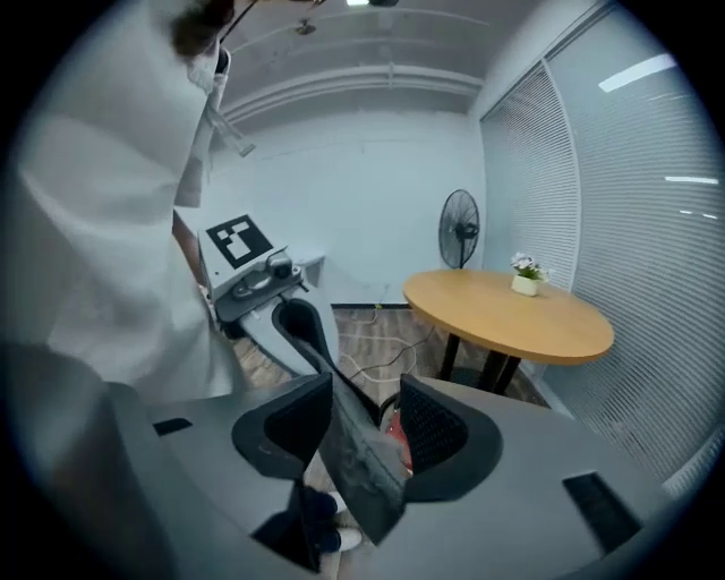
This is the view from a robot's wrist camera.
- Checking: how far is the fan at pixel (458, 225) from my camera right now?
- 4.9 feet.
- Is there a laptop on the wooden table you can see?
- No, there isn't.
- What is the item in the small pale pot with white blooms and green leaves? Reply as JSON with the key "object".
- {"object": "potted flowers"}
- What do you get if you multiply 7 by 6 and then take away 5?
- 37
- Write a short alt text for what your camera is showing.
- A fisheye view past dark gripper jaws into a pale room with a wooden table, a black fan and a person in white clothing.
